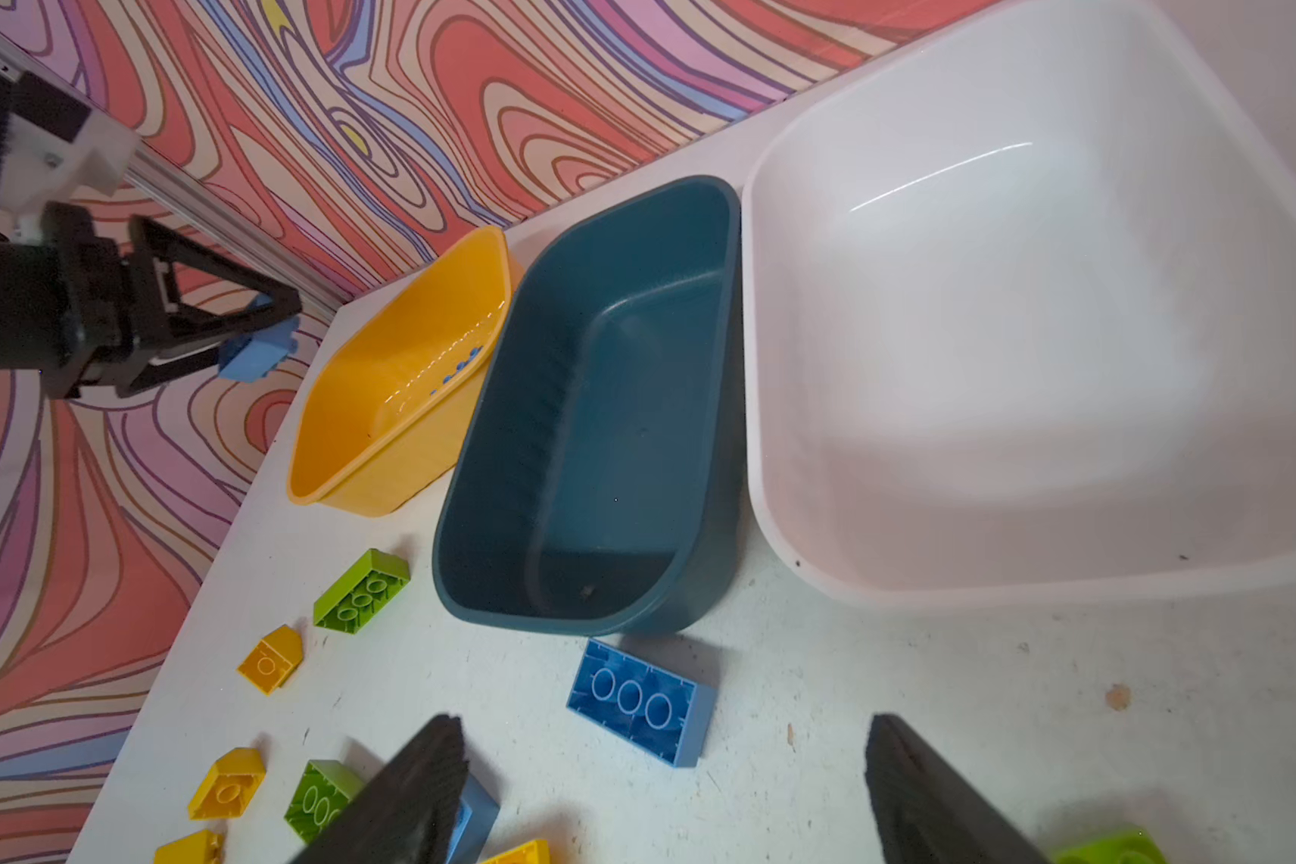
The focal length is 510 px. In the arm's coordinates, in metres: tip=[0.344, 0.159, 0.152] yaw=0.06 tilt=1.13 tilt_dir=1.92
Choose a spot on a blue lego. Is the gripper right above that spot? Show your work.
Blue lego: at (628, 695)
Going straight down, the gripper lands at: (837, 775)
Error right in the picture ≈ -0.084 m
Error up in the picture ≈ 0.031 m
Picture right, in the arm's axes = (cos(yaw), sin(yaw)) = (cos(0.06), sin(0.06)) = (0.998, 0.060)
Picture up, in the arm's axes = (-sin(yaw), cos(yaw)) = (-0.060, 0.998)
Move = error right × picture right + error up × picture up = -0.084 × (0.998, 0.060) + 0.031 × (-0.060, 0.998) = (-0.086, 0.026) m
Goal = tip + move = (0.344, 0.159) + (-0.086, 0.026) = (0.258, 0.185) m
Length of the move = √((-0.086)² + 0.026²) = 0.090 m
Lined up (within 0.02 m)? 0.090 ≥ 0.02, so no
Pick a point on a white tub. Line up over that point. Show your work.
White tub: at (1082, 354)
Going straight down, the gripper lands at: (837, 775)
Error right in the picture ≈ 0.128 m
Error up in the picture ≈ 0.137 m
Picture right, in the arm's axes = (cos(yaw), sin(yaw)) = (cos(0.06), sin(0.06)) = (0.998, 0.060)
Picture up, in the arm's axes = (-sin(yaw), cos(yaw)) = (-0.060, 0.998)
Move = error right × picture right + error up × picture up = 0.128 × (0.998, 0.060) + 0.137 × (-0.060, 0.998) = (0.120, 0.144) m
Goal = tip + move = (0.344, 0.159) + (0.120, 0.144) = (0.464, 0.303) m
Length of the move = √(0.120² + 0.144²) = 0.187 m
Lined up before moving (within 0.02 m)? 0.187 ≥ 0.02, so no
